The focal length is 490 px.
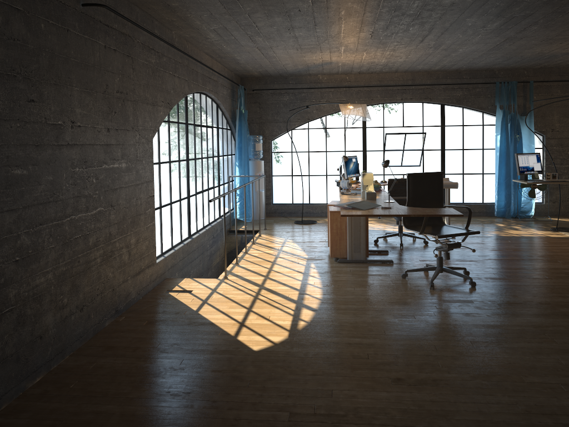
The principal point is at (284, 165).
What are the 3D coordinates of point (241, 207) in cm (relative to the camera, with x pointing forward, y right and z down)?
(786, -69, 66)

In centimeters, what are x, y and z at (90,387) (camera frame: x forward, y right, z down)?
(269, -106, 121)

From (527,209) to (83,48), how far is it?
24.6 ft

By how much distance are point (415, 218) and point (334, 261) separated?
44.0 inches

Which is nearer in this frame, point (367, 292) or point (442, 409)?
point (442, 409)

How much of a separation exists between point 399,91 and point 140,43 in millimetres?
5363

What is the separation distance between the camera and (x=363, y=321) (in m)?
3.62

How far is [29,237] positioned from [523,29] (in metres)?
5.16

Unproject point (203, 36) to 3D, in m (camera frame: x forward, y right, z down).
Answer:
(5.45, -0.90, -1.43)

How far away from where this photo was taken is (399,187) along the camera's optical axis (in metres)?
6.19

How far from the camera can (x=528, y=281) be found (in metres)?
4.57

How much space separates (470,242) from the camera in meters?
6.37

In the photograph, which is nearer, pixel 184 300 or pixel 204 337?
pixel 204 337

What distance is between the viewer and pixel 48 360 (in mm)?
2880

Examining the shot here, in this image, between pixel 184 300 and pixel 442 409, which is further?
pixel 184 300

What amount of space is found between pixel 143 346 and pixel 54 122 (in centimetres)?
155

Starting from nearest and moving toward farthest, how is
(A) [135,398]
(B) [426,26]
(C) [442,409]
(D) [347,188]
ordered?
1. (C) [442,409]
2. (A) [135,398]
3. (B) [426,26]
4. (D) [347,188]

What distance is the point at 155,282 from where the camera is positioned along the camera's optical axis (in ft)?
15.1

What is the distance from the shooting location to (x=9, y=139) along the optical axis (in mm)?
2560

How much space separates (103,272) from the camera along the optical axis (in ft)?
11.7

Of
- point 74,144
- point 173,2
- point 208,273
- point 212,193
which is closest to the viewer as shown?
point 74,144

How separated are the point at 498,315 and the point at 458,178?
48.3 ft

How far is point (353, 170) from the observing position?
22.9ft
